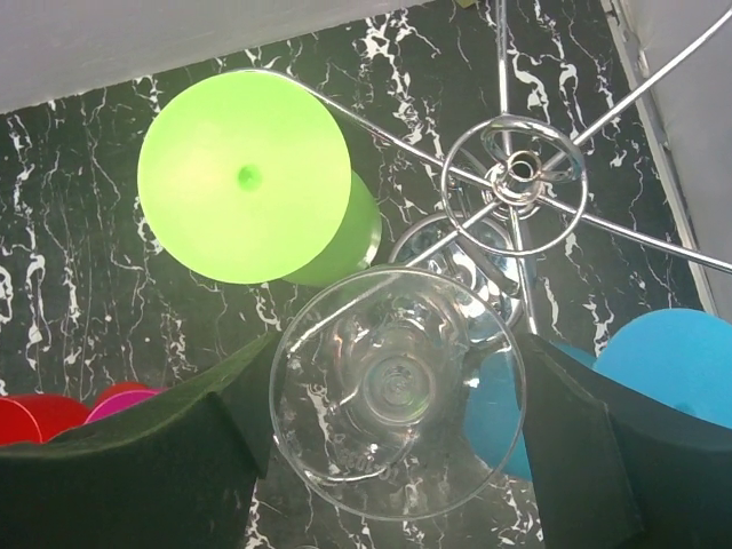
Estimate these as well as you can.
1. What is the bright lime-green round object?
A cup
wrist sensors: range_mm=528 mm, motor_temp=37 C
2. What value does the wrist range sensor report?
528 mm
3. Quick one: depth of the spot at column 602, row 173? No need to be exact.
50 centimetres
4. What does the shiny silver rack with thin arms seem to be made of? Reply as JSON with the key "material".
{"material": "metal"}
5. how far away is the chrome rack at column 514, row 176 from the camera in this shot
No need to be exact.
17 centimetres
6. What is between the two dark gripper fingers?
A clear, see-through cup
